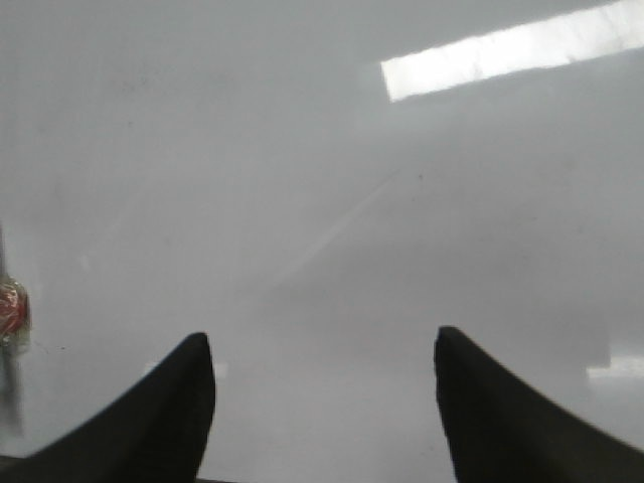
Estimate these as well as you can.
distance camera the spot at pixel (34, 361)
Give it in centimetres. 33.1 cm
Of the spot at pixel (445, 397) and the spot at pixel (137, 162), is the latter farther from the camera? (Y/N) Y
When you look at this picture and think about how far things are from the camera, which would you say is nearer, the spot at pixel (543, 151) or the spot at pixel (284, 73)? The spot at pixel (543, 151)
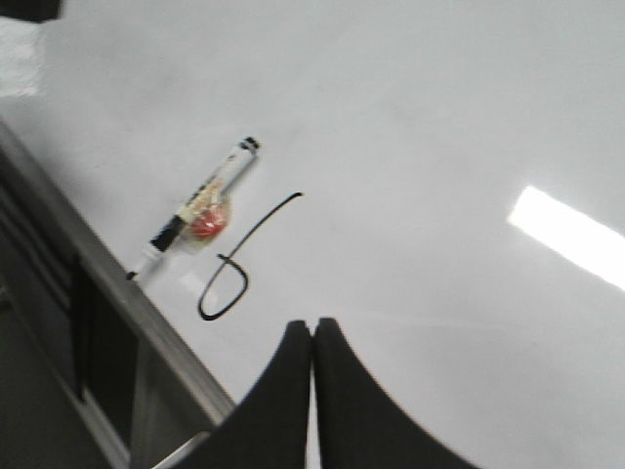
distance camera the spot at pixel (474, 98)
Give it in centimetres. 35.5 cm
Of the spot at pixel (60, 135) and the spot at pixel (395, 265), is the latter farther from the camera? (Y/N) N
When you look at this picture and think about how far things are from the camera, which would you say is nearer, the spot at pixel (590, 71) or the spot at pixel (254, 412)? The spot at pixel (254, 412)
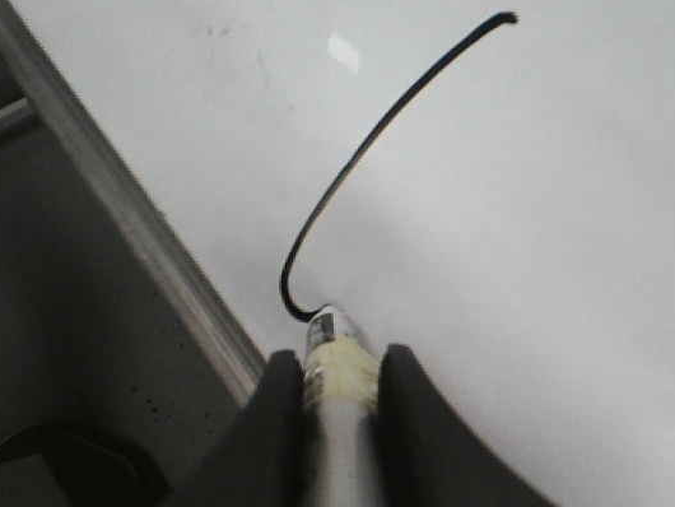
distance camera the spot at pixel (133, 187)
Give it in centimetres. 23.7 cm
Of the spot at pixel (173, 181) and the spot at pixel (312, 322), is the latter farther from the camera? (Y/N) N
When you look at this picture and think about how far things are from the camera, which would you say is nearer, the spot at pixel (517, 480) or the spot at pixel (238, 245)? The spot at pixel (517, 480)
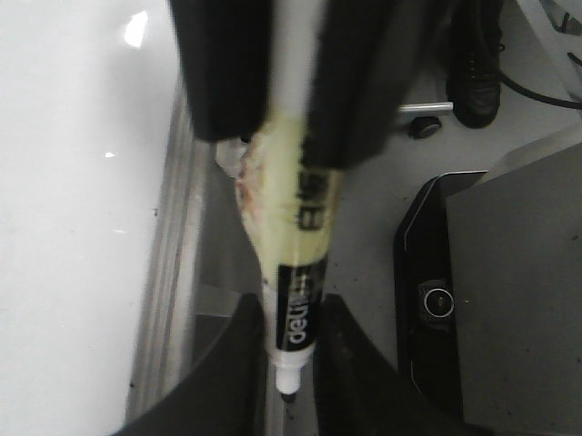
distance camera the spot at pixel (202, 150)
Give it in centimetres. 18.8 cm
